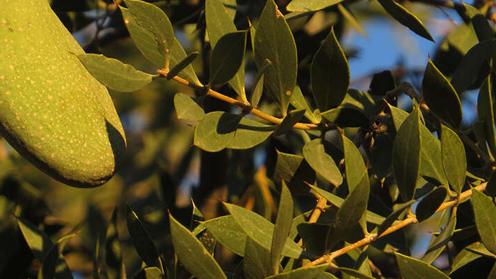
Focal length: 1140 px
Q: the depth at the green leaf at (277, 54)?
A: approximately 47.7cm
